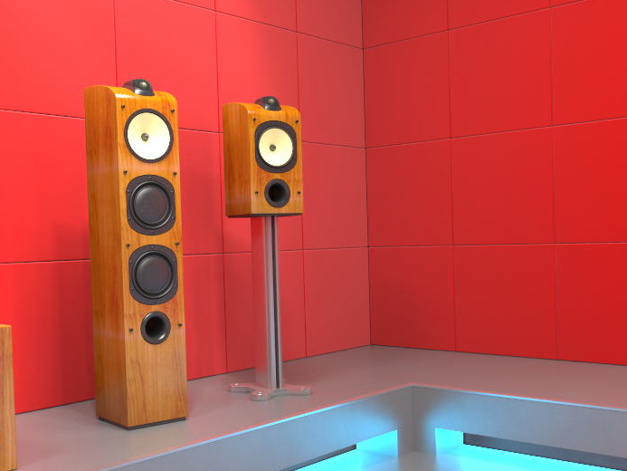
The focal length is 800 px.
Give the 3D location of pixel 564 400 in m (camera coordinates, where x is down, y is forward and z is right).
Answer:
(0.54, 2.59, 0.81)

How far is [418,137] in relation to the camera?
3.88 meters

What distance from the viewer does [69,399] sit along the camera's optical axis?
277cm

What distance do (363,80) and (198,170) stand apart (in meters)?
1.22

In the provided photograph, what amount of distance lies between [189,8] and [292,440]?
5.82 ft

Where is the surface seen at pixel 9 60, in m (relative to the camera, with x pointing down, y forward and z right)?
(-0.57, 2.65, -1.00)

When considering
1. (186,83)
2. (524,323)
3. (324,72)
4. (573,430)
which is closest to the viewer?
(573,430)

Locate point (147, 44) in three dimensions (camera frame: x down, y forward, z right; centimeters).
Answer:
(-72, 308, -63)

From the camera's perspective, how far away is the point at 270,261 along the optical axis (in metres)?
2.83

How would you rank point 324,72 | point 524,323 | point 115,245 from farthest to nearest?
1. point 324,72
2. point 524,323
3. point 115,245

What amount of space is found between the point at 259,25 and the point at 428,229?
4.03 ft

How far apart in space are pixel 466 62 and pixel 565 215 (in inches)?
33.4

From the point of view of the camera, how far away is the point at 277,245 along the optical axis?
2.84m

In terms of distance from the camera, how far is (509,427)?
271cm

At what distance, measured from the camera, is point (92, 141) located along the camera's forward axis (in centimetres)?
249

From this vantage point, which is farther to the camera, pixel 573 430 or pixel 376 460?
pixel 376 460

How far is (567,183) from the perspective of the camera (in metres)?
3.40

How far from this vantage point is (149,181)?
2.41 metres

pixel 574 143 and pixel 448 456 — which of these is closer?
pixel 448 456

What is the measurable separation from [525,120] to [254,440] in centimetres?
195

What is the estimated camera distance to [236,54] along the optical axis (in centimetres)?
343

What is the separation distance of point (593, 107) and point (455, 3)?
0.85 meters

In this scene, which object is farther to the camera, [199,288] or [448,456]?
[199,288]
